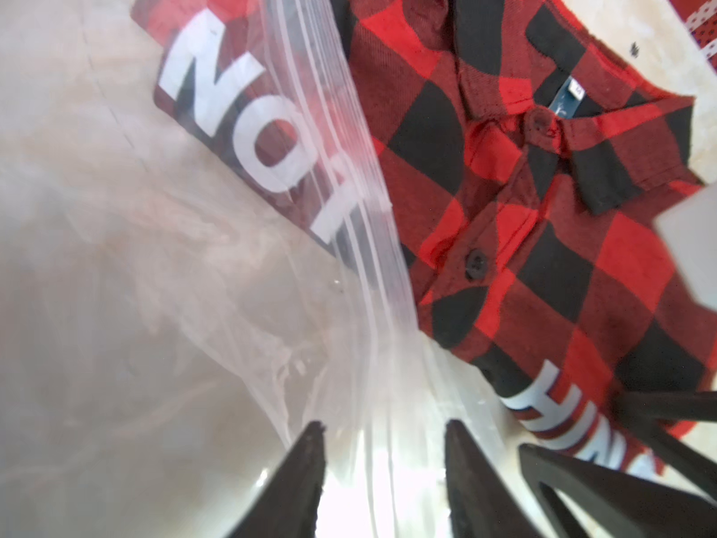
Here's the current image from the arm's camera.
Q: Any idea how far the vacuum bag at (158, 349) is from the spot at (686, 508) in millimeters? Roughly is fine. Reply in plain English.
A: Going straight from the vacuum bag at (158, 349) to the spot at (686, 508) covers 185 mm.
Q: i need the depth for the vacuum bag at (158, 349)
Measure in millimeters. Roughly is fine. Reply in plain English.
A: The image puts the vacuum bag at (158, 349) at a depth of 139 mm.
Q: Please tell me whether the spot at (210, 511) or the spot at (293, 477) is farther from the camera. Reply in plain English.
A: Given the spot at (210, 511) and the spot at (293, 477), the farther one from the lens is the spot at (210, 511).
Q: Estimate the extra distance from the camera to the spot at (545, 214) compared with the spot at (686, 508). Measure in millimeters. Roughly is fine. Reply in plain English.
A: Relative to the camera, the spot at (545, 214) is deeper than the spot at (686, 508) by 82 mm.
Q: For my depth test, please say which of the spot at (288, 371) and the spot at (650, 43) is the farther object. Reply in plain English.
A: Of the spot at (288, 371) and the spot at (650, 43), the one with the larger depth is the spot at (650, 43).
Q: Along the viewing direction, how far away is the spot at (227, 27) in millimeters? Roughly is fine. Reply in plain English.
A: Looking through the camera, the spot at (227, 27) is about 145 mm away.
